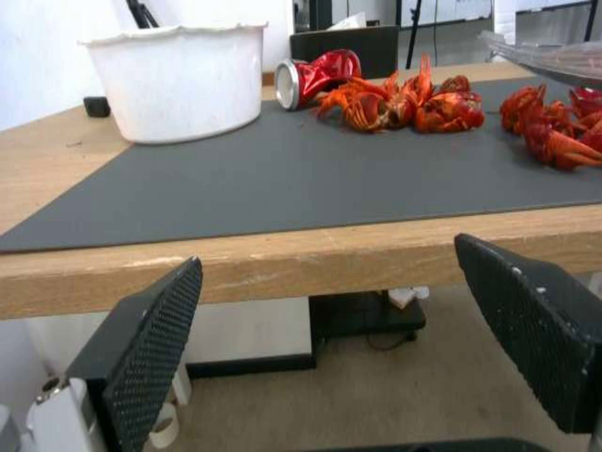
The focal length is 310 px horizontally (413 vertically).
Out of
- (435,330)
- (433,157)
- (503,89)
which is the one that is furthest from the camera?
(435,330)

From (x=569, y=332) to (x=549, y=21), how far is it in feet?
11.079

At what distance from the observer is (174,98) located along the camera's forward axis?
0.331 metres

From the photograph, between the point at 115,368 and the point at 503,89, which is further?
the point at 503,89

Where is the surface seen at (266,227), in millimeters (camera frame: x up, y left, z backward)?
(0, 21, -193)

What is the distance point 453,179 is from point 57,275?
26.1 cm

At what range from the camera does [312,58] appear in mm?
633

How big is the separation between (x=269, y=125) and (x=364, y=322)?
0.919 m

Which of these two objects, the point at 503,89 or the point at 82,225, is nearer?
the point at 82,225

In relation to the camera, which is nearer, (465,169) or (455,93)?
(465,169)

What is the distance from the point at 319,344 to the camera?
3.849 feet

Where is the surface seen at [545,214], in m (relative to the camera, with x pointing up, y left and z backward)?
(0.006, -0.143, -0.177)

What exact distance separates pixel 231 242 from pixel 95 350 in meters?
0.112

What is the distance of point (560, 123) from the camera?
0.215 m

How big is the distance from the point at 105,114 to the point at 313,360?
85.0cm

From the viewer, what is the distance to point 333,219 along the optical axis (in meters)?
0.193

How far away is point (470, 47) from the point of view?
255.7 centimetres

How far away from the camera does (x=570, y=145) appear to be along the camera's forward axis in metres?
0.201

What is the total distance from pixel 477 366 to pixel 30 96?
144.8cm

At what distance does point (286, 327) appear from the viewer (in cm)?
107.1

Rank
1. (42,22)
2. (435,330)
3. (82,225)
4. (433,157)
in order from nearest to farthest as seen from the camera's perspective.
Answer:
(82,225), (433,157), (42,22), (435,330)

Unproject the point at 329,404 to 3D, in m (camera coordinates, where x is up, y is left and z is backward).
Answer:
(-0.430, -0.095, -0.990)

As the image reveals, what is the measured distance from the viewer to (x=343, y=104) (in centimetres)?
34.1
